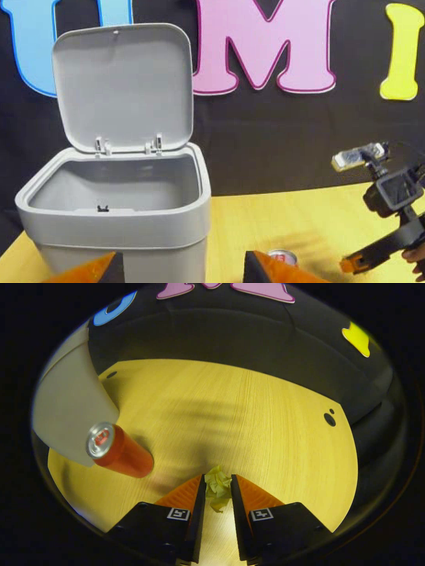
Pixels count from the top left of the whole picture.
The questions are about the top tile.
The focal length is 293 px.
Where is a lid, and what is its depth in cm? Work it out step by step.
Pixel: (123, 84)
Opposite edges: (55, 93), (192, 85)
Size in pixels = √((192 − 55)² + (93 − 85)²) = 137 px
Real size ≈ 19.6 cm
Distance from the camera = focal length × real size ÷ size in pixels = 293 × 19.6 ÷ 137 = 41.9 cm
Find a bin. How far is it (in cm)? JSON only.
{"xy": [115, 235], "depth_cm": 25.0}
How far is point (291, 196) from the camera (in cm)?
76.8
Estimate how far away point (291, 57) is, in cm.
61.7
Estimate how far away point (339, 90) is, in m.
0.648
